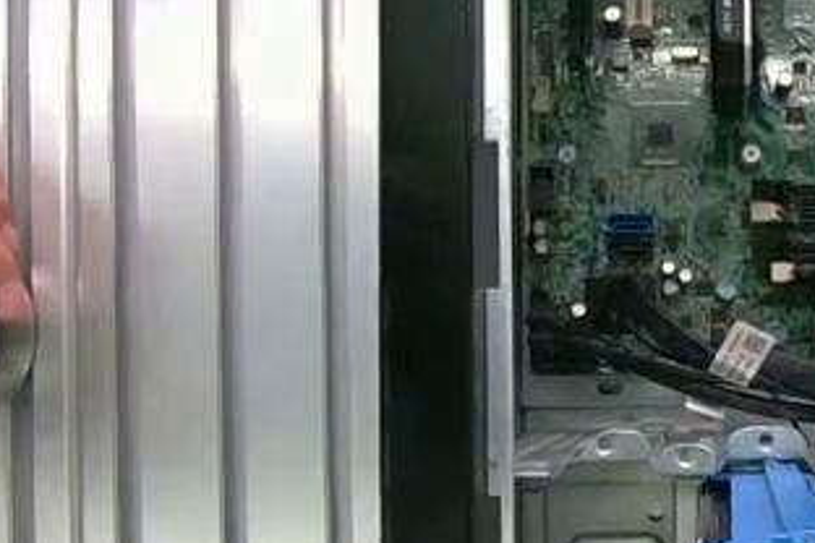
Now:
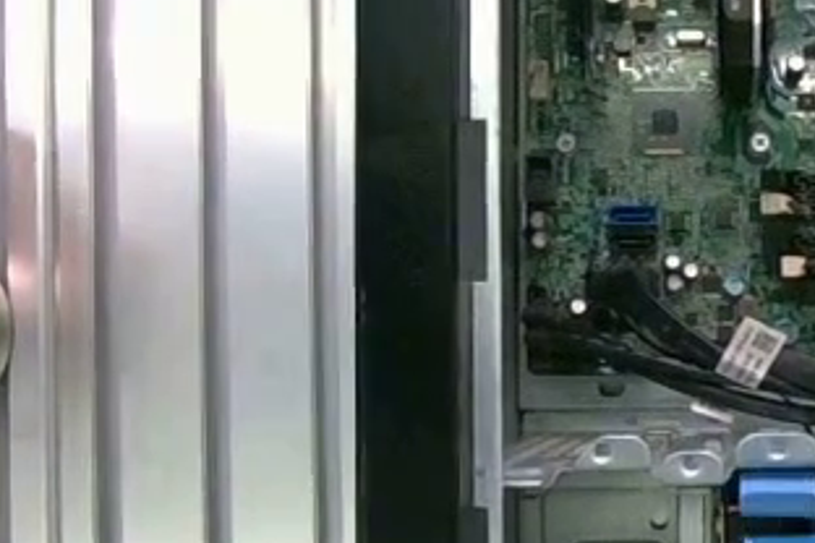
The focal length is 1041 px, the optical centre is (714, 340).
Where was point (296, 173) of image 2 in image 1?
[308, 178]
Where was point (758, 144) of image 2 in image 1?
[749, 156]
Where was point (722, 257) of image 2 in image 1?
[714, 262]
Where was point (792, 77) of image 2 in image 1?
[782, 91]
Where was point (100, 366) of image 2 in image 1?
[121, 366]
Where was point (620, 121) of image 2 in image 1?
[618, 133]
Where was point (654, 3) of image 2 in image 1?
[650, 22]
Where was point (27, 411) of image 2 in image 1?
[51, 407]
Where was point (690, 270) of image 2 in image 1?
[685, 274]
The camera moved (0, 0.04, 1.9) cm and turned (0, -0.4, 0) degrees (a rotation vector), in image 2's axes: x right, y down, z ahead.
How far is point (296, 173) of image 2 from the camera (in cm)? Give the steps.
Match in image 1: (308, 178)
Lens distortion: small
With the camera's turn undone = (308, 178) rotated by (0, 0.4, 0) degrees = (316, 178)
Disparity in x = 316 − 296 = 20 px
Pixels from centre = 316 − 714 = -398 px
Depth = (focal length × move right − pixels from centre × move ahead) ÷ disparity = (1041 × 0 − (-398) × 1.9) ÷ 20 = (0 − (-756.2)) ÷ 20 = 756.2 ÷ 20 = 37.8 cm
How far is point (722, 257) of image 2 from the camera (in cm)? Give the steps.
Match in image 1: (714, 262)
Lens distortion: small
With the camera's turn undone = (714, 262) rotated by (0, 0.4, 0) degrees = (721, 262)
Disparity in y = 262 − 257 = 5 px, too small to triangulate
Estimated depth ≈ 35.6 cm
